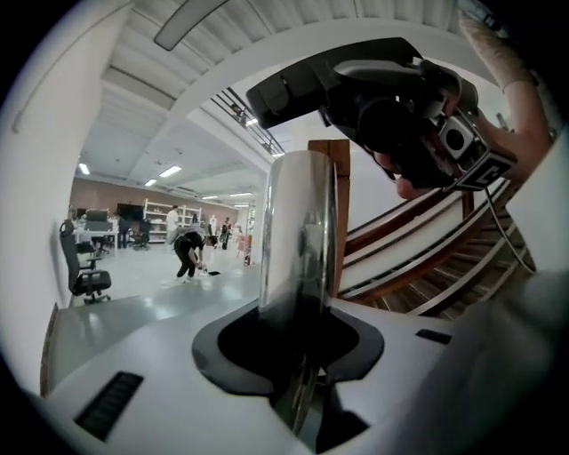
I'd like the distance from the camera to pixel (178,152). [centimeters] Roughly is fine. 247 cm
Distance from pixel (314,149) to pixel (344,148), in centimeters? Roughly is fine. 11 cm
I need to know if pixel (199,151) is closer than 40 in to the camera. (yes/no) no
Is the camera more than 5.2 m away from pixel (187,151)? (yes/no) no
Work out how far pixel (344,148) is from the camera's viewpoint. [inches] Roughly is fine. 16 in
